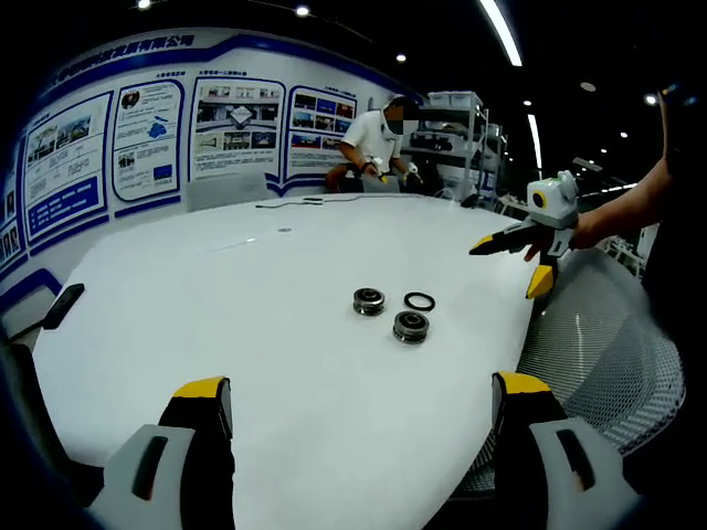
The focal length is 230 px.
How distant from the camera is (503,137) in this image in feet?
8.806

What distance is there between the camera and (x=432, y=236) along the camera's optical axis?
0.659 m

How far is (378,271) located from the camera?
0.422 metres

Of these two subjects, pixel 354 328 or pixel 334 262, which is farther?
pixel 334 262

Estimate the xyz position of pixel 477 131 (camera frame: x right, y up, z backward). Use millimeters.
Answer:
(1582, 1842, -2399)

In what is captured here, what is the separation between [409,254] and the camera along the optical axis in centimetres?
51.3

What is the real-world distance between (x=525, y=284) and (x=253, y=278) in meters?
0.535

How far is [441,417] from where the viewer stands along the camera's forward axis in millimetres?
162

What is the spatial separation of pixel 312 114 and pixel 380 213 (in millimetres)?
1995

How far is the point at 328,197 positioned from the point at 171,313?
3.660 ft

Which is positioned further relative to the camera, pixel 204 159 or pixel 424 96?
pixel 424 96

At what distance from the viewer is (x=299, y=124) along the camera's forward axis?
2085 mm

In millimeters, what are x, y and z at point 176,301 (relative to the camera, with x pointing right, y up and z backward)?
(-272, -46, -270)

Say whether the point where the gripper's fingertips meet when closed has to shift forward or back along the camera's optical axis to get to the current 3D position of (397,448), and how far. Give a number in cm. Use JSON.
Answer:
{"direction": "forward", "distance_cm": 2.2}

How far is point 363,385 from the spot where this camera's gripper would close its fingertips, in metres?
0.092

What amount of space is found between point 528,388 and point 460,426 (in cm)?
10.9

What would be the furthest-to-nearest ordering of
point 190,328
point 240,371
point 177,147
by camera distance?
1. point 177,147
2. point 190,328
3. point 240,371

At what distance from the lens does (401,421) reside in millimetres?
161

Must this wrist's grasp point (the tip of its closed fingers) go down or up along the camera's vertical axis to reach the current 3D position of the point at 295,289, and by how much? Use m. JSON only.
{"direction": "up", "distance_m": 0.031}

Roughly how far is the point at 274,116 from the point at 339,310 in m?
2.365

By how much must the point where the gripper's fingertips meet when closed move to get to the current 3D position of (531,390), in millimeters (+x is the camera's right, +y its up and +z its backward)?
(75, 5, 42)

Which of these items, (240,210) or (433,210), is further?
(433,210)

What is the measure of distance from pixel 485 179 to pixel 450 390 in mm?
3680

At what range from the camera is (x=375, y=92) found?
2.495m

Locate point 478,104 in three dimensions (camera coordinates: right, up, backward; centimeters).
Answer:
(138.3, 191.3, -190.8)

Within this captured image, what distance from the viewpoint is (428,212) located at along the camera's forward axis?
106.6cm

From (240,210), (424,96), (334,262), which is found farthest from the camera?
(424,96)
